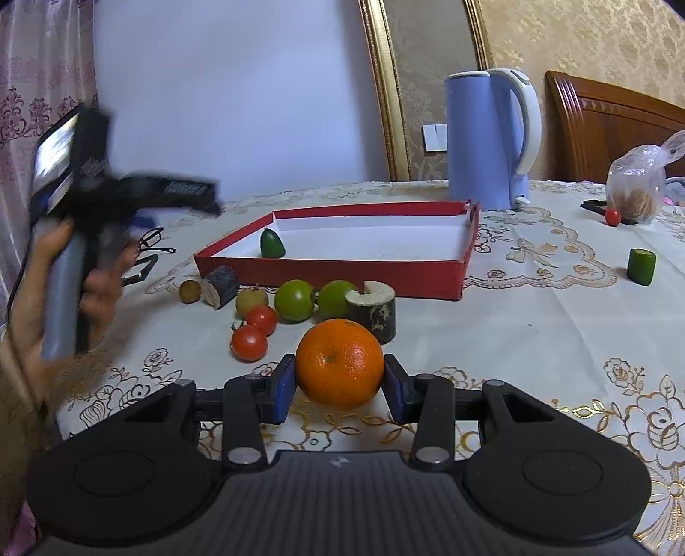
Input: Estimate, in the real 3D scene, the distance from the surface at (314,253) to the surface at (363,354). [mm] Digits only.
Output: 284
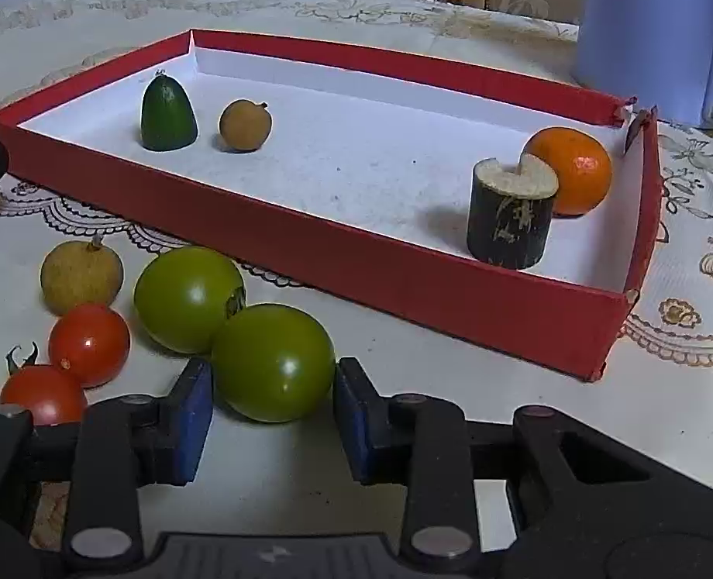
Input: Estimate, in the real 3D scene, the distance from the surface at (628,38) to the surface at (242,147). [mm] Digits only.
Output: 292
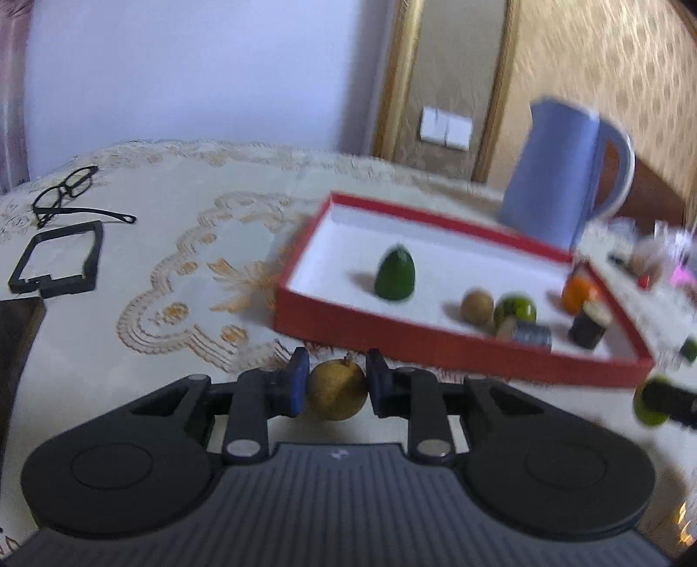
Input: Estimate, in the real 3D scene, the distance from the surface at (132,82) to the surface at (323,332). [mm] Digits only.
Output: 985
